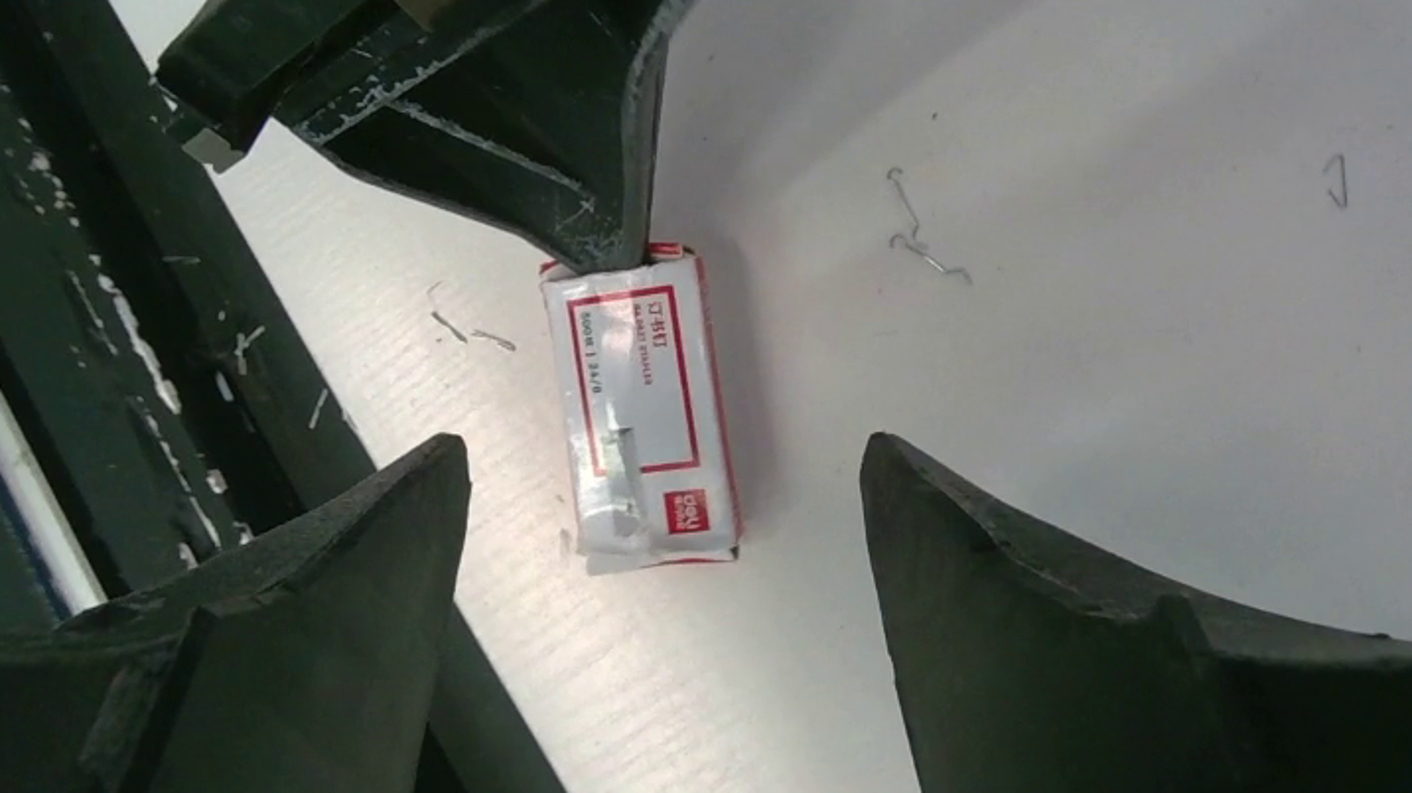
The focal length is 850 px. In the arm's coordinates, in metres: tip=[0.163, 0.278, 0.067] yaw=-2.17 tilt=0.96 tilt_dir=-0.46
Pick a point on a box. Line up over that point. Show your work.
Box: at (657, 511)
Going straight down, the gripper lands at: (704, 438)
Error right in the image ≈ -0.011 m
Error up in the image ≈ -0.017 m
Image right, in the arm's axes = (cos(yaw), sin(yaw)) = (cos(-2.17), sin(-2.17)) = (-0.564, -0.826)
Image up, in the arm's axes = (-sin(yaw), cos(yaw)) = (0.826, -0.564)
Move = error right * image right + error up * image up = -0.011 * (-0.564, -0.826) + (-0.017) * (0.826, -0.564) = (-0.008, 0.019) m
Goal = tip + move = (0.163, 0.278) + (-0.008, 0.019) = (0.155, 0.297) m
Length of the move = sqrt((-0.008)^2 + 0.019^2) = 0.021 m
Lined up already (within 0.02 m)? 0.021 >= 0.02, so no
